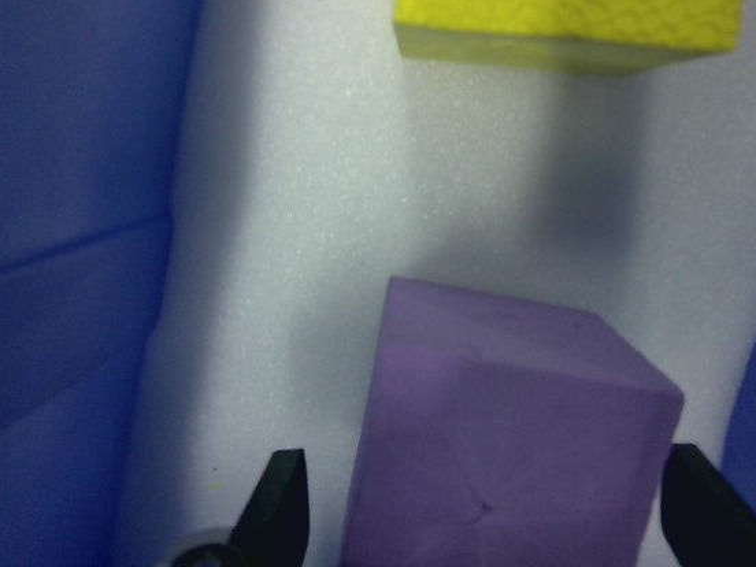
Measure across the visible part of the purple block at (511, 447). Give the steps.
True size: about 5.7 cm
Edges: (365, 420), (660, 475)
Apparent size = sqrt((660 - 365)^2 + (475 - 420)^2) = 300 px
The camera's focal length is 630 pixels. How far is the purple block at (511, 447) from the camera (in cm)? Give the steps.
Depth = focal length * true size / apparent size = 630 * 5.7 / 300 = 12.0 cm
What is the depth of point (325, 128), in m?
0.167
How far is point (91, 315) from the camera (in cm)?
13.9
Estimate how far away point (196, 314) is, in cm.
17.2
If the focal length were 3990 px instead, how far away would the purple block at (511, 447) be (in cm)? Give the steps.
Depth = focal length * true size / apparent size = 3990 * 5.7 / 300 = 75.8 cm
